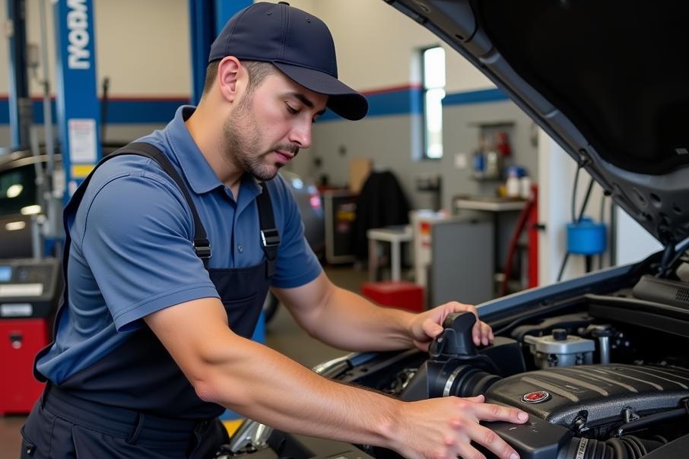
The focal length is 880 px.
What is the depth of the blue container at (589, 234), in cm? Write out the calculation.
Opposite edges: (566, 236), (606, 236)
Real size ≈ 19.6 cm
Size in the image = 606 − 566 = 40 px
Depth = focal length × real size / size in the image = 880 × 19.6 / 40 = 431.2 cm
